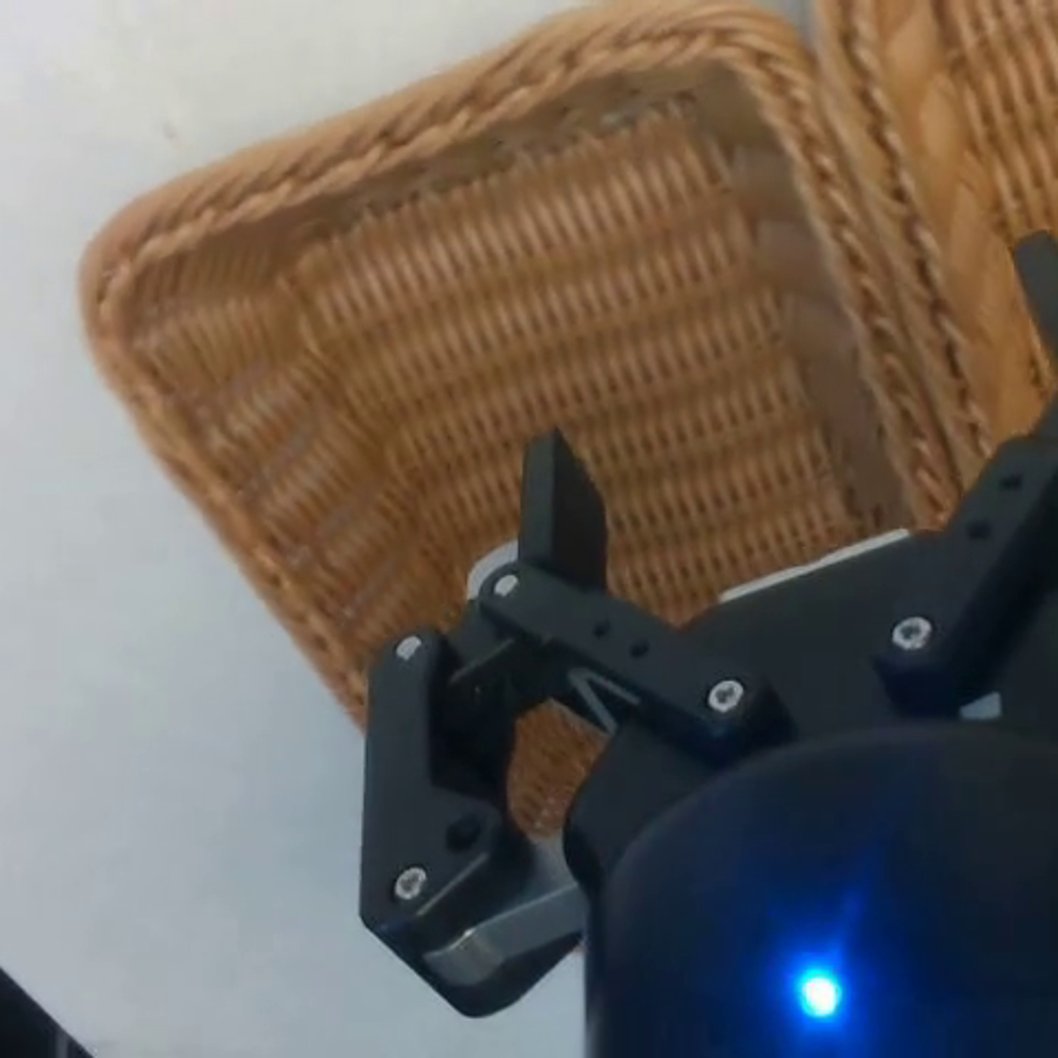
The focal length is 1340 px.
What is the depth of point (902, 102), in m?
0.306
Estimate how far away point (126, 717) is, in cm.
51.2
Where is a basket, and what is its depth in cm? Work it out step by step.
Pixel: (598, 232)
Edges: (192, 498), (860, 216)
Span in the image = sqrt((860 - 192)**2 + (498 - 216)**2) = 725 px
Actual span ~ 19.4 cm
Distance = focal length * actual span / span in the image = 1340 * 19.4 / 725 = 35.9 cm
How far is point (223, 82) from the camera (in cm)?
36.6
